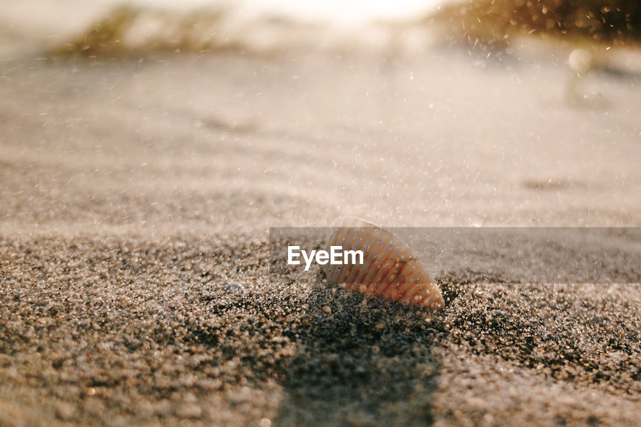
> How far back from the lens is the seashell, in inches? Digits only.
6.6
> i need the depth for pixel (367, 370)
I need it in inches. Digits only.
5.4
> Distance between the seashell located at (382, 266) and pixel (93, 397) please
I need it in inches. Digits only.
3.2
> Estimate how far from the lens pixel (93, 397) is. I need it in inches. Digits only.
4.8
> Depth of pixel (322, 368) from the viewer, in inches? Digits only.
5.4
> Find the depth of pixel (221, 329). I need it in inches. Digits only.
5.9
> Please determine how far apart pixel (221, 329) and pixel (322, 368) are. I need it in inches. Digits only.
1.2
